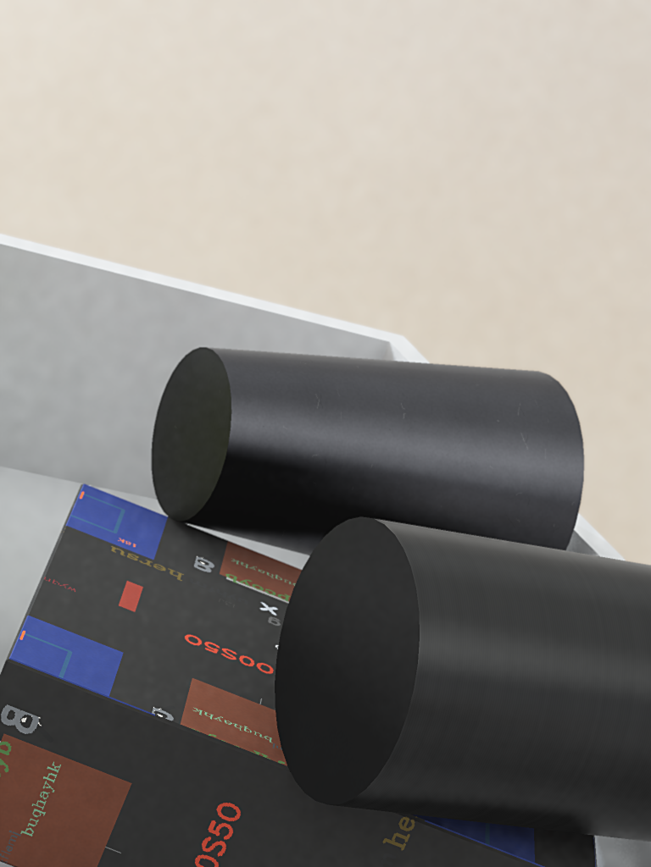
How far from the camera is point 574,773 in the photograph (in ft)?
2.240

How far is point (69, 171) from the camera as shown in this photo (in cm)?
132.6

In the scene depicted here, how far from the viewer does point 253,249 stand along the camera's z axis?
132.1cm

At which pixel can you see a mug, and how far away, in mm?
[469,680], 663 mm

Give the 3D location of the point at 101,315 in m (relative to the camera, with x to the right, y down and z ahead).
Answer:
(-0.071, -0.037, 0.947)

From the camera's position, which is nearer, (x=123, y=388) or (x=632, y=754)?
(x=632, y=754)

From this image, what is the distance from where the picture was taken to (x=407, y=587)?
0.666 metres

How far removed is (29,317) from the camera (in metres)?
0.938

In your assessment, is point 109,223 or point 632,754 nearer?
point 632,754

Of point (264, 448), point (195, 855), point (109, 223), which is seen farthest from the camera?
point (109, 223)

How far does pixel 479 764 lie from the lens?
671 millimetres

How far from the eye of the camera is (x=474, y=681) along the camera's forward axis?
2.178ft

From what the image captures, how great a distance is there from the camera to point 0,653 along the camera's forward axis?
2.701 feet

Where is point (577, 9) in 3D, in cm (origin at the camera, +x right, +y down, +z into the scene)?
(10.7, -18.0, 127.3)

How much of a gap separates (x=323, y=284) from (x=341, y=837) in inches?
25.03

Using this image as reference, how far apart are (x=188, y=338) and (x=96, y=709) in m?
0.281

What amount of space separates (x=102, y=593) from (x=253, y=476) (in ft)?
0.222

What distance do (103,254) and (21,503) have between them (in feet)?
1.350
